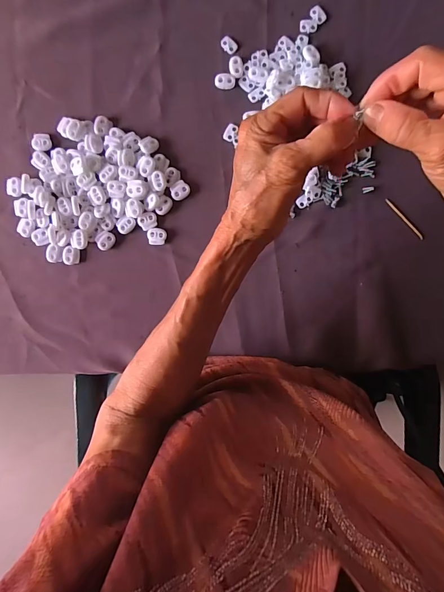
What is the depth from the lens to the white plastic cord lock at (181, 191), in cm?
40.1
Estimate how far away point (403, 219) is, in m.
0.393
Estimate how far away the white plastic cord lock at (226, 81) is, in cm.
39.0
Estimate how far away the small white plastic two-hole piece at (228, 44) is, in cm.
38.7
